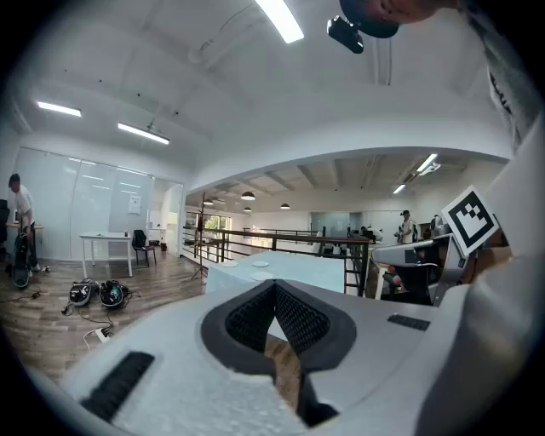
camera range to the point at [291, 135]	75 in
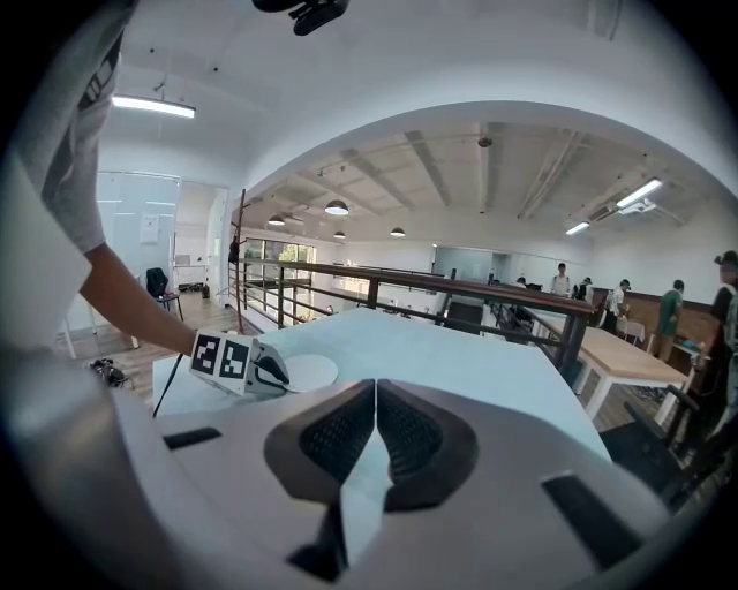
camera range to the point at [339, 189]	186 in
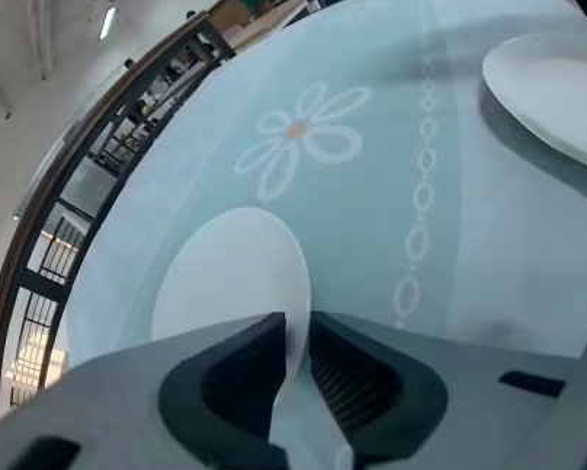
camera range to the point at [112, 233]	16 in
